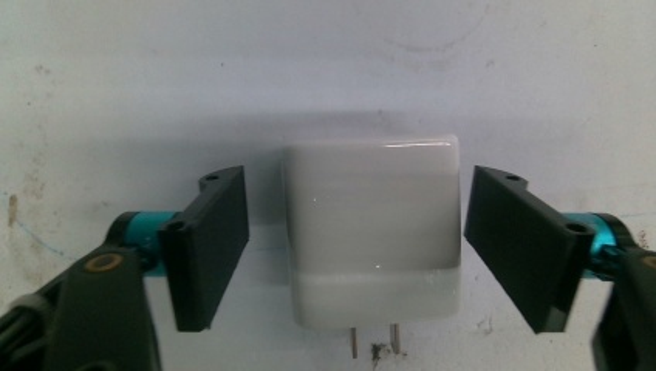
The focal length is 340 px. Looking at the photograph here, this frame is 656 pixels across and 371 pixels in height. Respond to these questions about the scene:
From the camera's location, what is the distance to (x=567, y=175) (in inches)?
4.56

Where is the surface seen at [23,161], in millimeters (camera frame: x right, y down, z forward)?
(-93, -7, 102)

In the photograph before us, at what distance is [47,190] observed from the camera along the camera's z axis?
0.10m

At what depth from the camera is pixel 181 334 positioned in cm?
10.9

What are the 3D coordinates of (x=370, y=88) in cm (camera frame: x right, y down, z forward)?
(1.4, -3.1, 10.8)

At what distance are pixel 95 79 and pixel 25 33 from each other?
2.3 cm

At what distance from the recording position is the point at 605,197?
0.385ft

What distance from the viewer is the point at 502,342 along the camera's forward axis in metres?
0.12

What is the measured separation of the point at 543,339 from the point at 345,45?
124 mm

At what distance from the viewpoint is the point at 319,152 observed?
0.08 m

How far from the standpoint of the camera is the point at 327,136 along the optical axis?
0.356ft

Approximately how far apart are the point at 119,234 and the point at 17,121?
6.1 cm

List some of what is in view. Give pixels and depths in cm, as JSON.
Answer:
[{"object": "white plug adapter", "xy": [372, 232], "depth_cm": 8.5}]

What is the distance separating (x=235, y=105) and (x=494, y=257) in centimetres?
8.6

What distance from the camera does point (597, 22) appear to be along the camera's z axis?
11.2cm
